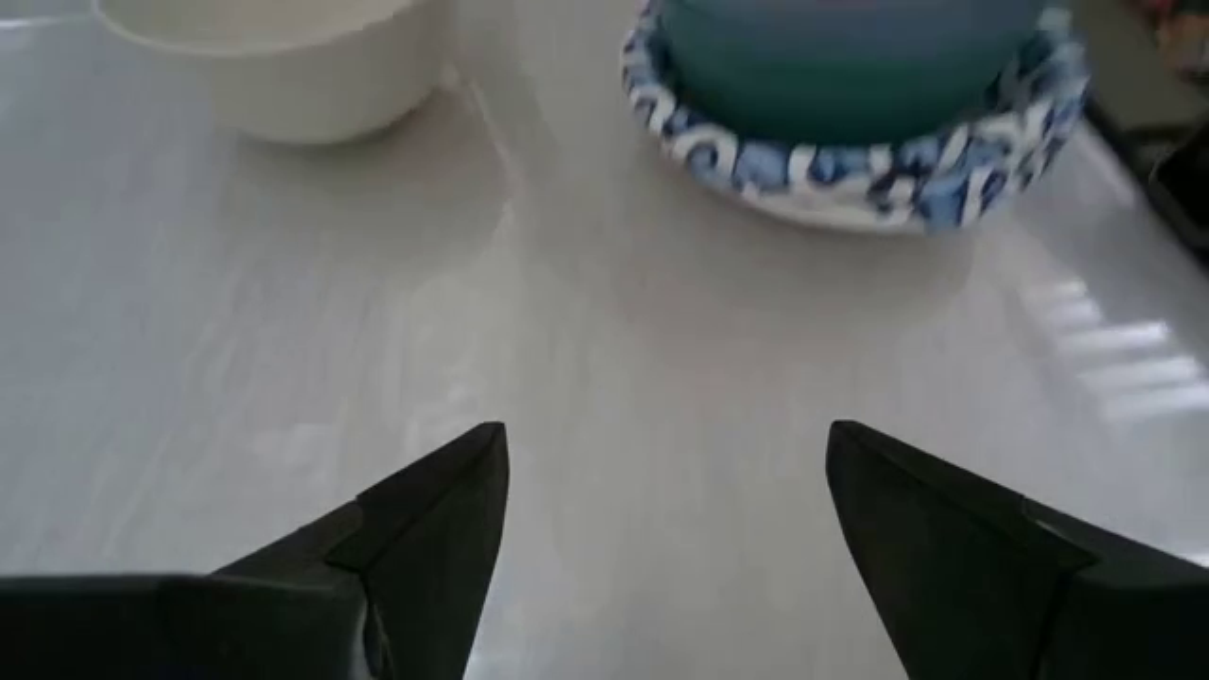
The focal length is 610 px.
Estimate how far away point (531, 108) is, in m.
0.325
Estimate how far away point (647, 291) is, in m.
0.258
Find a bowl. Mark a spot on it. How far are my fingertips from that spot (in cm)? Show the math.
Where the fingertips would meet: pixel (667, 455), depth: about 11.0 cm
Bowl: pixel (866, 72), depth: about 20.6 cm
Forward = object depth - fingertip depth = 20.6 - 11.0 = 9.6 cm
Right of the fingertips: about 7.6 cm
Down from the fingertips: about -11.2 cm
Total distance = sqrt(forward^2 + right^2 + down^2) = sqrt(9.6^2 + 7.6^2 + (-11.2)^2) = 16.6 cm
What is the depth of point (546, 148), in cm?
30.7
